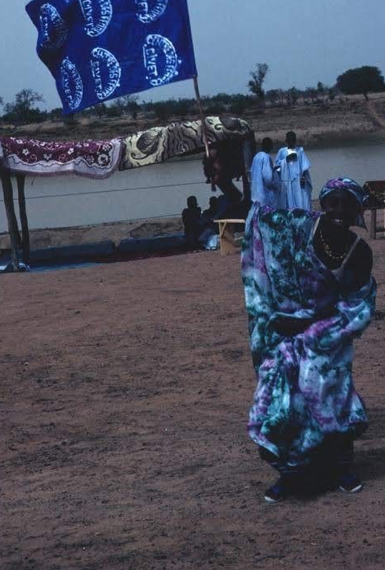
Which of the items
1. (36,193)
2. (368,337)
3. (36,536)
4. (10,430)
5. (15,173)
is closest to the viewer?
(36,536)

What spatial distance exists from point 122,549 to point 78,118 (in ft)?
136

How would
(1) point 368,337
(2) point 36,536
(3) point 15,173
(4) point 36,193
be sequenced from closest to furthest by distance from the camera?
(2) point 36,536
(1) point 368,337
(3) point 15,173
(4) point 36,193

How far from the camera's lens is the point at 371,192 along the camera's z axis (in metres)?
15.3

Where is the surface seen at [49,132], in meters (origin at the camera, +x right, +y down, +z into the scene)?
(-5.71, -6.08, 41.63)

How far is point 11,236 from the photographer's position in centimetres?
1526

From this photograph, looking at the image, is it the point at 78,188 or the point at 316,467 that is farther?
the point at 78,188

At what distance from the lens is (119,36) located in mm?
6311

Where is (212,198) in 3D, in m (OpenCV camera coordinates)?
(0.31, -1.33, 15.93)

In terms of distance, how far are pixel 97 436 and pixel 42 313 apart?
4.95 meters

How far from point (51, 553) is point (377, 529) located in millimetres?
1352

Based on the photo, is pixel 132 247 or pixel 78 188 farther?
pixel 78 188

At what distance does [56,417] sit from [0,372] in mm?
1582

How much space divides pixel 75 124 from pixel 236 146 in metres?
27.0

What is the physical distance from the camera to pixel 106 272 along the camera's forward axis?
14182 mm

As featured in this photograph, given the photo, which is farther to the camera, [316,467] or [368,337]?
[368,337]

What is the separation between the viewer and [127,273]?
13.8 meters

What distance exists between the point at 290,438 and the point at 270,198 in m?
10.5

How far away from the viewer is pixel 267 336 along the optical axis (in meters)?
4.71

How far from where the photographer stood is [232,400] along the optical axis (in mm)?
6554

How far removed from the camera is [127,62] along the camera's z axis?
6233 millimetres

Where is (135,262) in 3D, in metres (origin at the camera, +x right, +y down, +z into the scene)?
(-0.83, -0.32, 15.02)

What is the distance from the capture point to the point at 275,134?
40833mm
